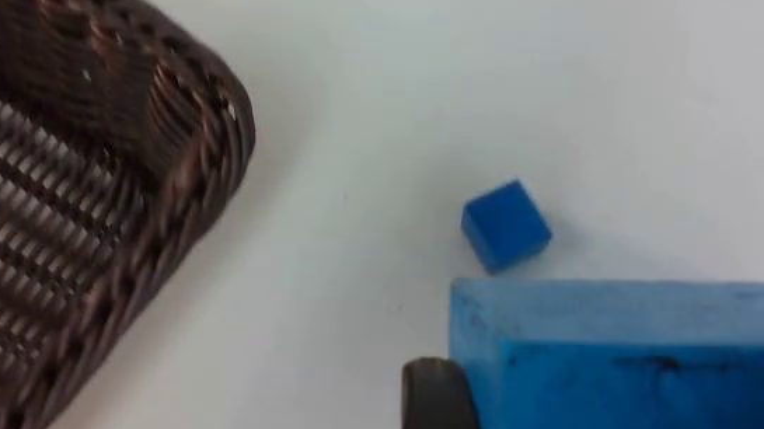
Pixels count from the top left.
<question>Let's figure out how wide the small blue cube is. No need to be exact. Tell me briefly.</question>
<answer>35 millimeters, roughly.</answer>
<question>Camera-to-basket range? No need to be exact. Tell me briefly.</question>
<answer>412 millimeters or so.</answer>
<question>depth from camera for the large blue block
No need to be exact. Tell me briefly.</question>
<answer>Maybe 86 millimeters.</answer>
<question>Need depth of the small blue cube from the camera. No need to be exact. Tell me briefly.</question>
<answer>Somewhere near 376 millimeters.</answer>
